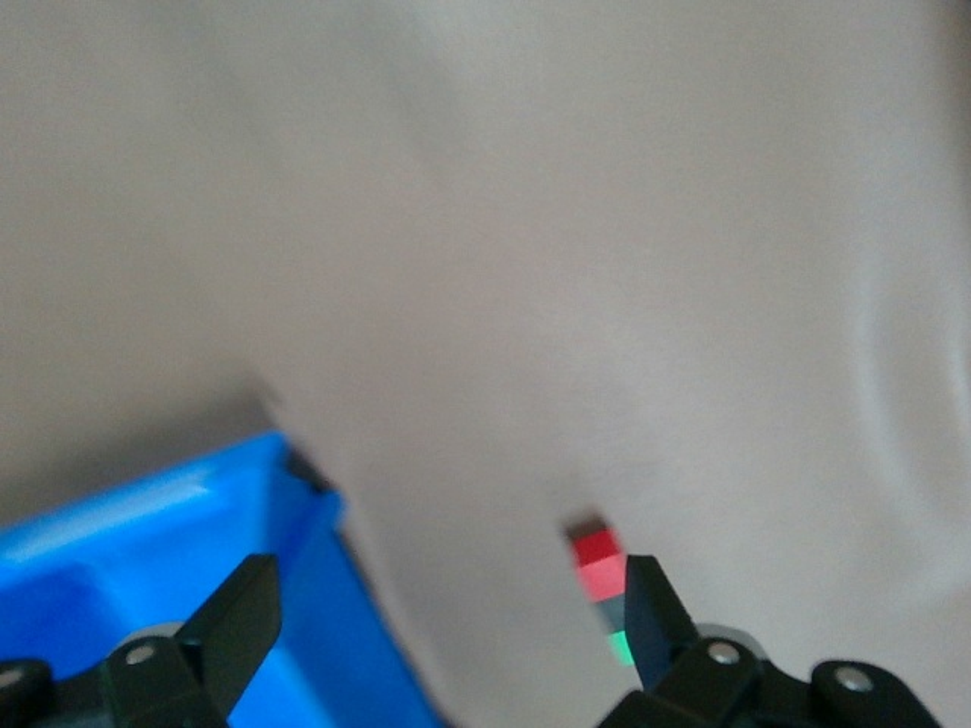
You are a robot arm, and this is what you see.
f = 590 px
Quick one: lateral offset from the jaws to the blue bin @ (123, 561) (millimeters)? 279 mm left
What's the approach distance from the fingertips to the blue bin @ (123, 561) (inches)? around 11.2 in
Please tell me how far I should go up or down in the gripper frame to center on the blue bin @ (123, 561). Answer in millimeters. 114 mm down
